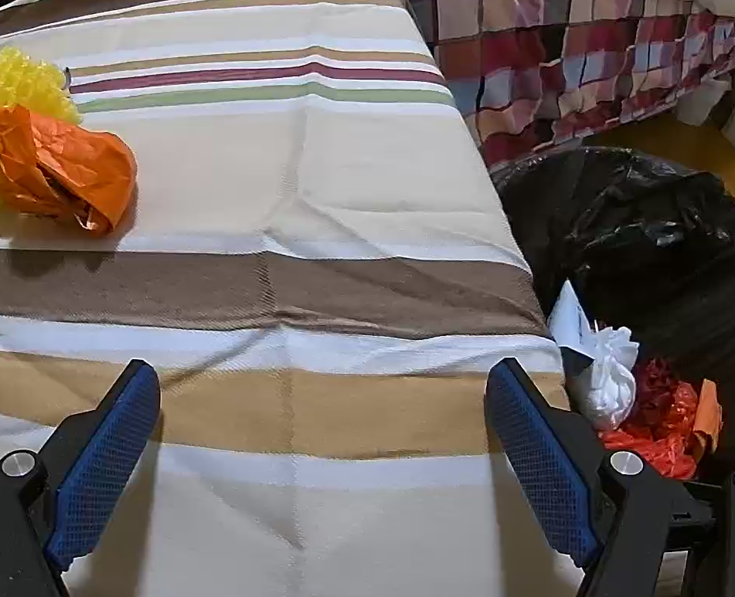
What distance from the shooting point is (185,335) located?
13.2cm

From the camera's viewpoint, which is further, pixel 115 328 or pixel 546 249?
pixel 546 249

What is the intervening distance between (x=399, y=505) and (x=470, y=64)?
561 millimetres

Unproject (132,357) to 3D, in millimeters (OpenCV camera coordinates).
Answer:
(-68, 19, 127)

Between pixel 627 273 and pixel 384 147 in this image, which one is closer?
pixel 384 147

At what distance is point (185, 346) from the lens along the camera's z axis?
13.0cm

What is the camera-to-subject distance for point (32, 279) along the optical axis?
0.139 meters

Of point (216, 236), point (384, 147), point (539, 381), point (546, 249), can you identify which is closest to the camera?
point (539, 381)

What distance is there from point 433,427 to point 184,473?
65mm

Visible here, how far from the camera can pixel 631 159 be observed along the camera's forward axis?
1.006 ft

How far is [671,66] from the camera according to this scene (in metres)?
0.851

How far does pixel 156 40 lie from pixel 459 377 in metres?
0.262

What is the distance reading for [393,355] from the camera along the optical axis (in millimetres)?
131

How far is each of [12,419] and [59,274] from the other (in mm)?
55

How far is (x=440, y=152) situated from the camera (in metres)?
0.183

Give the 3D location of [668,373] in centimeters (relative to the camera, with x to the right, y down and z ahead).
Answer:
(22.6, 6.2, 30.5)

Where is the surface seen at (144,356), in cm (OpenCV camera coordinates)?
(-6.4, 1.8, 12.7)

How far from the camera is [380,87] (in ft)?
0.683

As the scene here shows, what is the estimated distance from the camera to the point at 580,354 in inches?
10.94

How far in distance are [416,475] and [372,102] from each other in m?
0.158

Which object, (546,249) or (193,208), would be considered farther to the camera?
(546,249)

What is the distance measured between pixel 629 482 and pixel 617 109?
0.981 metres

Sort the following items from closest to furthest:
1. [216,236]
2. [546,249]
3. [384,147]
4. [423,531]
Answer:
[423,531] < [216,236] < [384,147] < [546,249]
